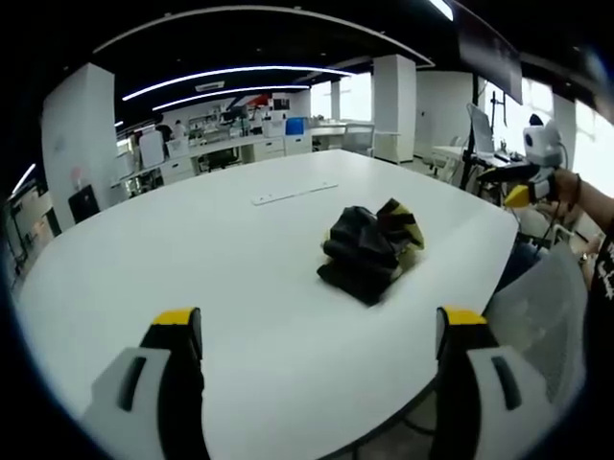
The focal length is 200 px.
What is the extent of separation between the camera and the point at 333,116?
5.71 meters

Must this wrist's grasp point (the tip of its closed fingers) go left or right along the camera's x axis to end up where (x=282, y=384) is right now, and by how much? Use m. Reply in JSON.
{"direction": "left", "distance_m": 0.034}

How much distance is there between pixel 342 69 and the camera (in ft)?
14.14

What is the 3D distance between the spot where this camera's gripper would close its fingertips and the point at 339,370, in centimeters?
13.0

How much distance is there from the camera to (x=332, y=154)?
121.8 cm

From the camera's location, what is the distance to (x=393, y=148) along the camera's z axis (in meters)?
3.63

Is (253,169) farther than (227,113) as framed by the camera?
No

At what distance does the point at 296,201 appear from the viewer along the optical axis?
597 millimetres

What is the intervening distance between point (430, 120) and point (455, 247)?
4.82m

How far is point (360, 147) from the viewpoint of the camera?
2.66 metres

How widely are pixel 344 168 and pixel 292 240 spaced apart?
1.995ft

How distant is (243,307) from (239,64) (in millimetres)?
5261

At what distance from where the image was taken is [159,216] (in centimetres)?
56.3

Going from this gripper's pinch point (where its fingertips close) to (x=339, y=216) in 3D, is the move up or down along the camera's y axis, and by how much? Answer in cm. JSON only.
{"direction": "up", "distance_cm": 7.9}

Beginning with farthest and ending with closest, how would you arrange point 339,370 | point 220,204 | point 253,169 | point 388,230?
point 253,169 > point 220,204 > point 388,230 > point 339,370

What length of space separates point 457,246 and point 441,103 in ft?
15.65

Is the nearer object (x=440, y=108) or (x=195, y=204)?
(x=195, y=204)

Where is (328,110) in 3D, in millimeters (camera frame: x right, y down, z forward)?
(403, -3733, 5718)

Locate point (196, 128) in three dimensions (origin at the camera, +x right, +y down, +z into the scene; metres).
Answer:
(-3.267, -2.690, 4.352)

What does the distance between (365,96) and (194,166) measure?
4612 mm

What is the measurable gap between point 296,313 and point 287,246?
0.540 ft

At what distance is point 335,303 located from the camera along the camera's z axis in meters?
0.28

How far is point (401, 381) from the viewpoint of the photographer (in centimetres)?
16.3

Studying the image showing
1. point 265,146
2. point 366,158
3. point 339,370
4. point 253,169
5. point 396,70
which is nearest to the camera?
point 339,370

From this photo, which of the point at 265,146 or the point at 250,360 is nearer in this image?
the point at 250,360

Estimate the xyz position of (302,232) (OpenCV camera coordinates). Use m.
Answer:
(-0.029, 0.011, 0.447)

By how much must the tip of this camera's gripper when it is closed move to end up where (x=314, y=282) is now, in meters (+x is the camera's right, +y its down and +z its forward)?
(0.000, 0.037, 0.192)
